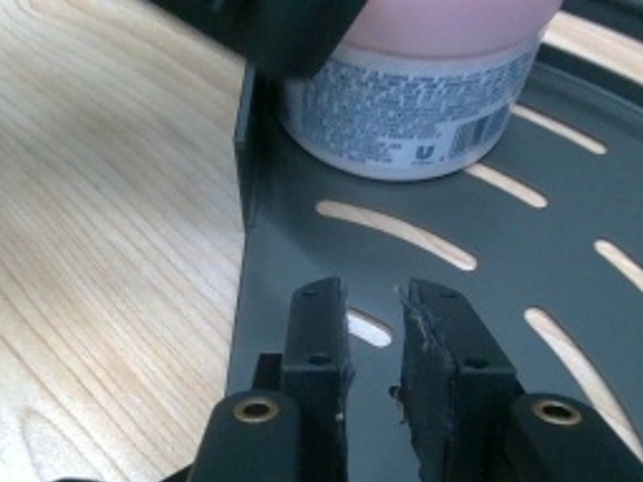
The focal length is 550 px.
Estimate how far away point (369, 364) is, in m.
0.16
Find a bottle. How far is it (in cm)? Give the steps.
Position in the image: (399, 112)
Edges: (281, 90), (518, 90)
Size in pixels = 518 − 281 = 237 px
Real size ≈ 7.6 cm
Distance = focal length × real size / size in pixels = 550 × 7.6 / 237 = 17.6 cm
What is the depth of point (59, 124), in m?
0.21
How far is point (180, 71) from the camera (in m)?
0.23
